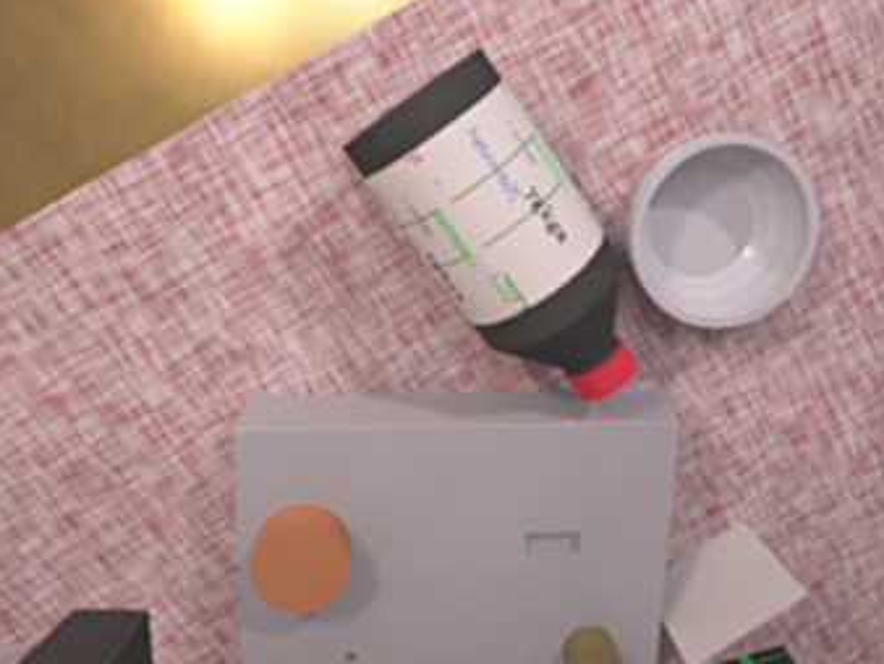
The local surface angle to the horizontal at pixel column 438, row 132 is 1 degree.
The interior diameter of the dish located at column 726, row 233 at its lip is 0.079 meters.
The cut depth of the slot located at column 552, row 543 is 0.004 meters.
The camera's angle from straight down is 18 degrees.
